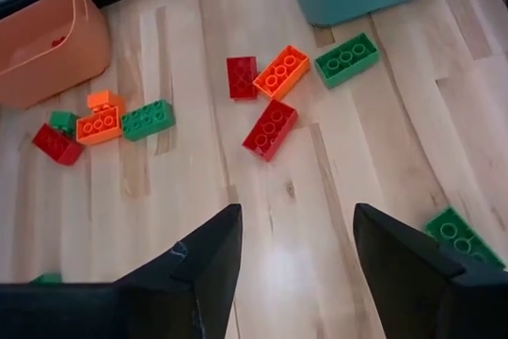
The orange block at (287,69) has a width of 37 millimetres.
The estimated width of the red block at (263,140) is 35 millimetres.
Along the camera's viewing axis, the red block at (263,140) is 342 millimetres out.
